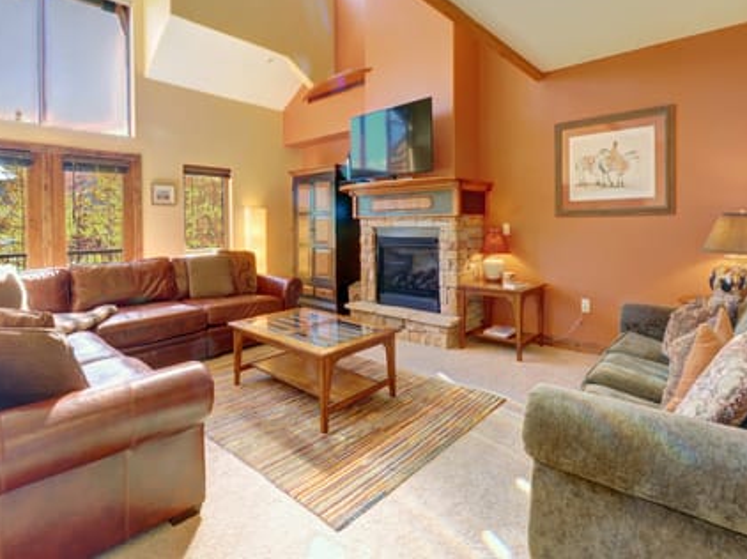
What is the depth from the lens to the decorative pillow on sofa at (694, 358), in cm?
152.7
